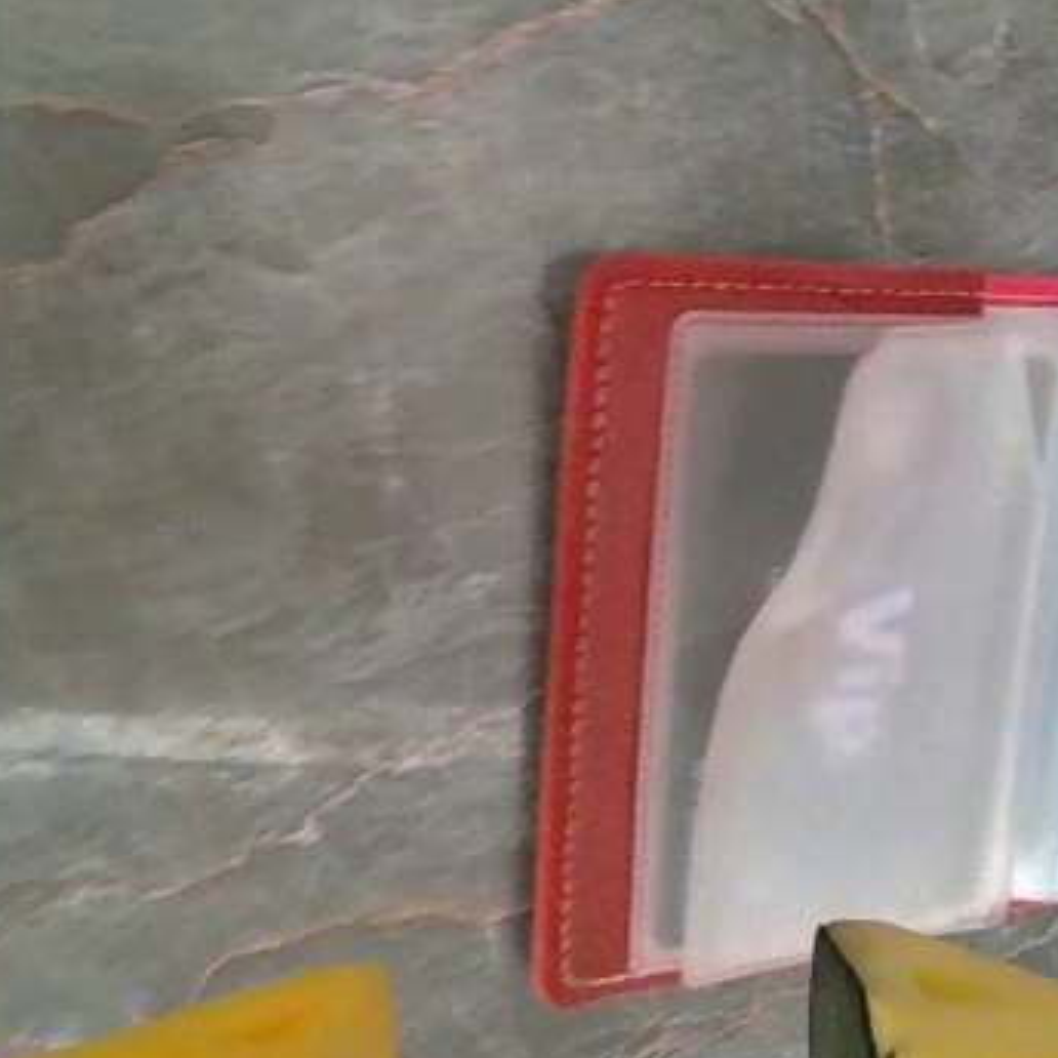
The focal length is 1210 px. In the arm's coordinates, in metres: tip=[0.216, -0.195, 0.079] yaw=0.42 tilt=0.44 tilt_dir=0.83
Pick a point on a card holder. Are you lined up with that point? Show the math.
Card holder: pixel (616, 659)
Spot straight below the gripper: (387, 676)
Error right in the image ≈ 0.029 m
Error up in the image ≈ -0.001 m
Image right, in the arm's axes = (cos(yaw), sin(yaw)) = (cos(0.42), sin(0.42)) = (0.913, 0.408)
Image up, in the arm's axes = (-sin(yaw), cos(yaw)) = (-0.408, 0.913)
Move = error right × image right + error up × image up = 0.029 × (0.913, 0.408) + (-0.001) × (-0.408, 0.913) = (0.027, 0.011) m
Target = tip + move = (0.216, -0.195) + (0.027, 0.011) = (0.243, -0.184) m
Distance to move = √(0.027² + 0.011²) = 0.029 m
Lined up (within 0.02 m)? 0.029 ≥ 0.02, so no
